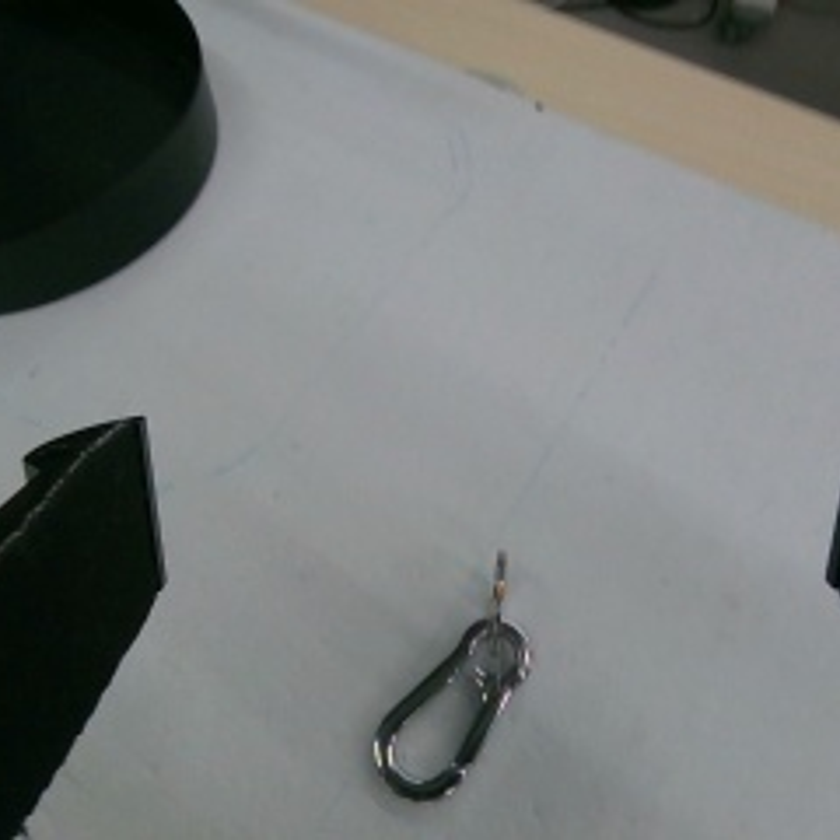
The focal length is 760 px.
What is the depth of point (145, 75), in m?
0.299
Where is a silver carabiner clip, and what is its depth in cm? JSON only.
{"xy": [491, 649], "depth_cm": 19.3}
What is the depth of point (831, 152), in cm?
30.7
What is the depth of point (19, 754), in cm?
6.6
